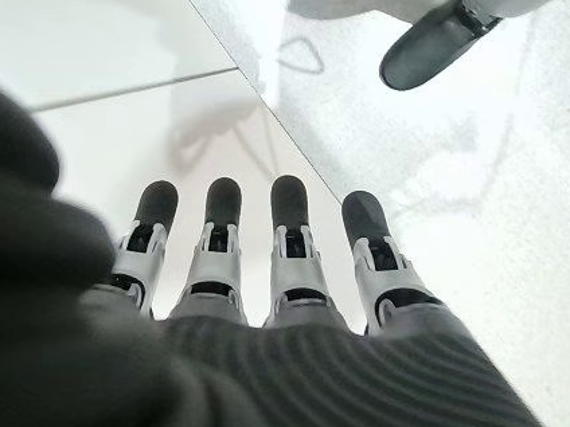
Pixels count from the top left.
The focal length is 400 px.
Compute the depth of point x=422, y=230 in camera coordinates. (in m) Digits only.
0.58
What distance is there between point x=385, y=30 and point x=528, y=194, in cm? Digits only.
27
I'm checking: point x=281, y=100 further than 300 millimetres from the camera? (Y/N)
Y
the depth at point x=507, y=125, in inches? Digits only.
21
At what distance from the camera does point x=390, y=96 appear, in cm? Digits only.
53
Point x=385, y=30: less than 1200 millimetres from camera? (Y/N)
Y
